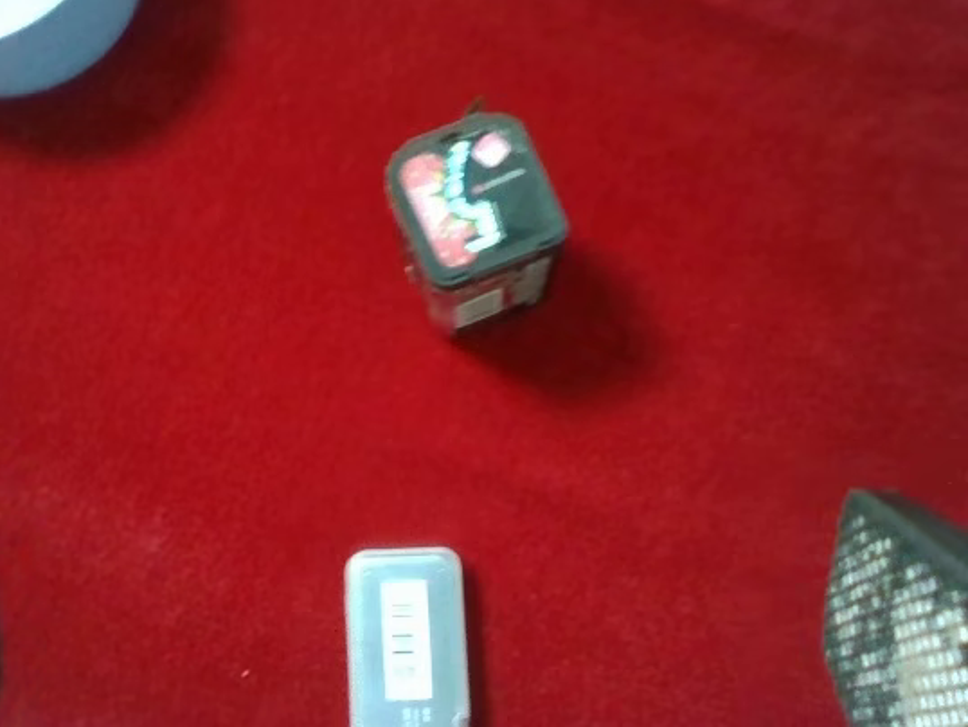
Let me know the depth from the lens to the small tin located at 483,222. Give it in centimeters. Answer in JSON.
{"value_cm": 29.7}
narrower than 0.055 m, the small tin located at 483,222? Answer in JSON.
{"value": true}
